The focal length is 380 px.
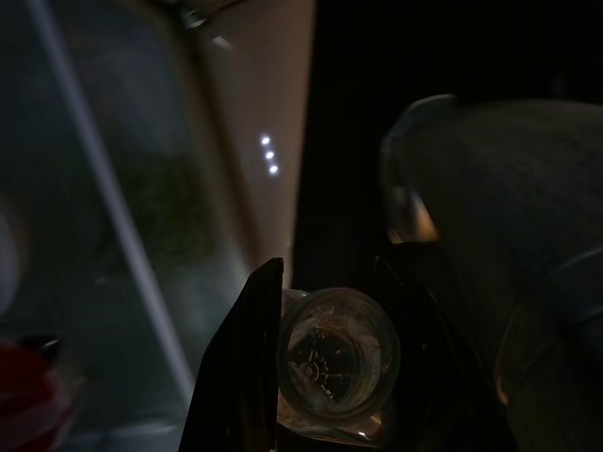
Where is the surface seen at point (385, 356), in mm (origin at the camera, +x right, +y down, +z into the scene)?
(18, 28, 82)

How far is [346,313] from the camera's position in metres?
0.09

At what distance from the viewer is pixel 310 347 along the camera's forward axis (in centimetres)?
8.7

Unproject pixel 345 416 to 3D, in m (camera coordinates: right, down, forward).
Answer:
(0.008, 0.039, 0.078)

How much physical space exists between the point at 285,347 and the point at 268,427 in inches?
0.73

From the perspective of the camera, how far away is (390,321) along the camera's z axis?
86mm

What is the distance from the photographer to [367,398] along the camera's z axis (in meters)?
0.08

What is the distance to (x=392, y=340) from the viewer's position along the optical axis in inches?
3.27

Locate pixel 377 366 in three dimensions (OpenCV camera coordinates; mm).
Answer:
(16, 30, 82)

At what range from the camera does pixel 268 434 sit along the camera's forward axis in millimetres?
67

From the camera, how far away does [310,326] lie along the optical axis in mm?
88

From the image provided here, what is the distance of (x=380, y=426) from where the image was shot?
81 millimetres

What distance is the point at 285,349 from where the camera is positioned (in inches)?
3.28
